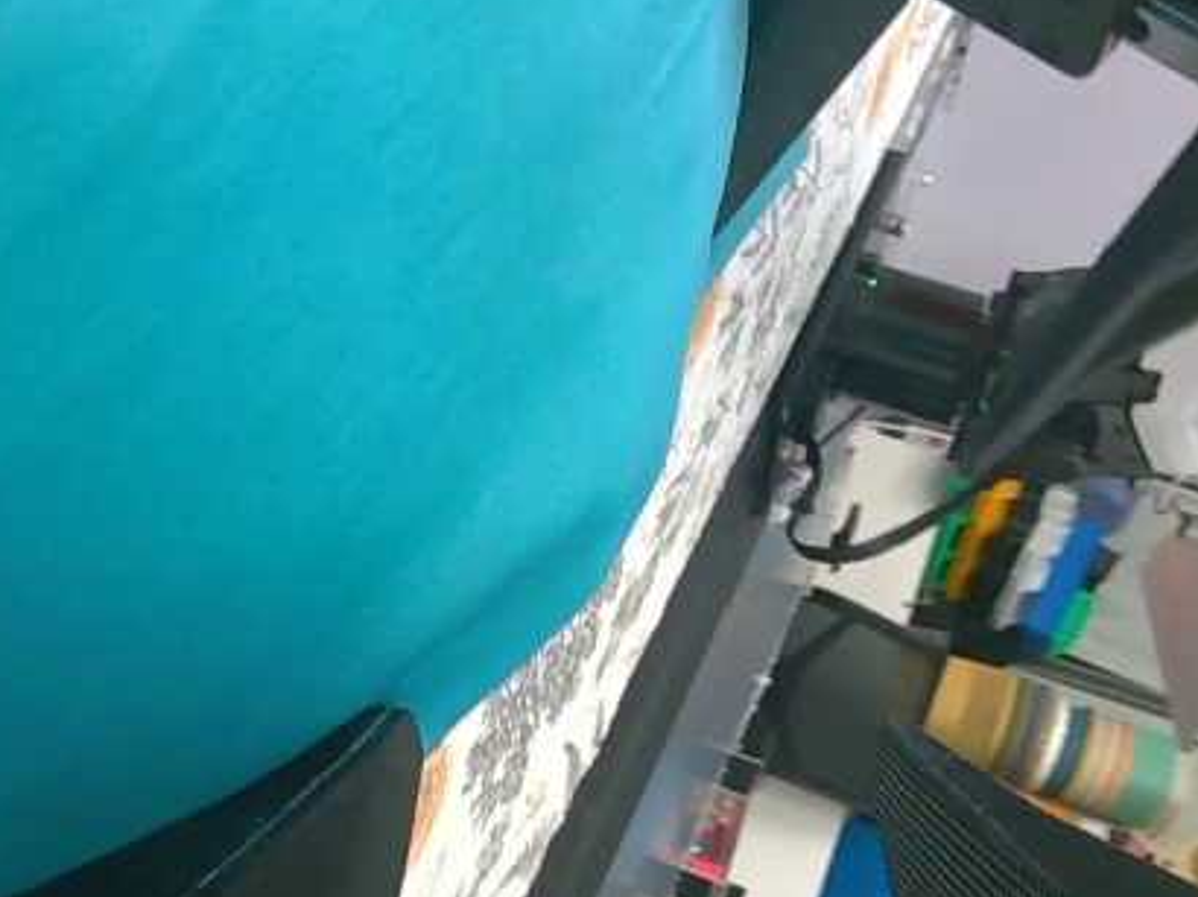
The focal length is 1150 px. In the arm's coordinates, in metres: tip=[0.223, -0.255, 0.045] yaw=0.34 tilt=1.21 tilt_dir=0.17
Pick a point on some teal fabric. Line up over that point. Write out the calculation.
Teal fabric: at (220, 249)
Going straight down, the gripper lands at: (425, 657)
Error right in the image ≈ -0.005 m
Error up in the image ≈ 0.076 m
Image right, in the arm's axes = (cos(yaw), sin(yaw)) = (cos(0.34), sin(0.34)) = (0.943, 0.333)
Image up, in the arm's axes = (-sin(yaw), cos(yaw)) = (-0.333, 0.943)
Move = error right · image right + error up · image up = -0.005 · (0.943, 0.333) + 0.076 · (-0.333, 0.943) = (-0.030, 0.070) m
New position = tip + move = (0.223, -0.255) + (-0.030, 0.070) = (0.193, -0.185) m
Distance to move = √((-0.030)² + 0.070²) = 0.076 m
Lined up already (within 0.02 m)? 0.076 ≥ 0.02, so no
